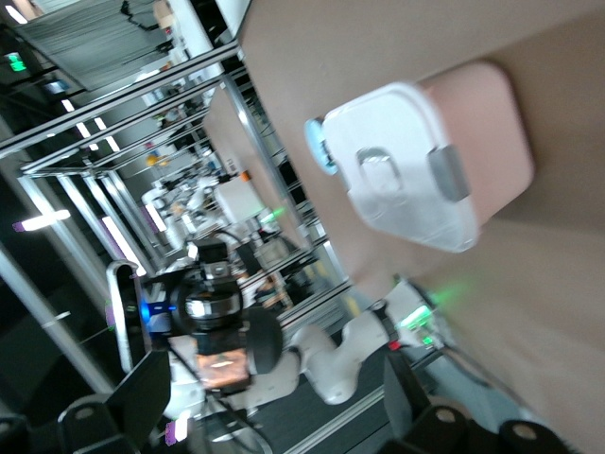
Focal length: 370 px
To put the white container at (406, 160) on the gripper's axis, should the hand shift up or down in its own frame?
Up.

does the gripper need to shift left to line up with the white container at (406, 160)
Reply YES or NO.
NO.

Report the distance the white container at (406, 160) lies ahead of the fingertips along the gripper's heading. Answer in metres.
Approx. 0.330 metres.

